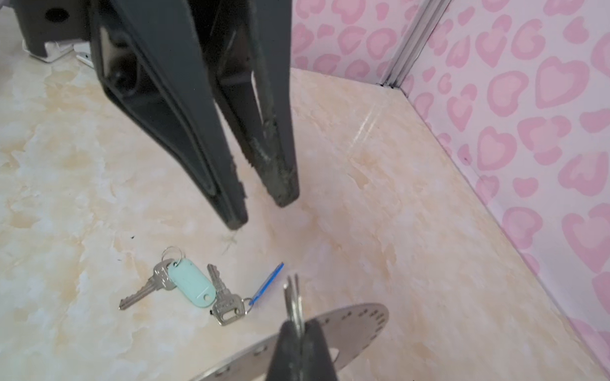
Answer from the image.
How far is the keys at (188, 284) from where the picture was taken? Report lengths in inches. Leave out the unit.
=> 11.7
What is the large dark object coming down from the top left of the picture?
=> It is a black robotic gripper with its jaws pointing downward.
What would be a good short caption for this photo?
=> Robot gripper above a marbled tabletop
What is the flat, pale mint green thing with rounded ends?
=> A key tag
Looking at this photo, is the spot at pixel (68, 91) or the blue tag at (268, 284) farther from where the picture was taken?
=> spot at pixel (68, 91)
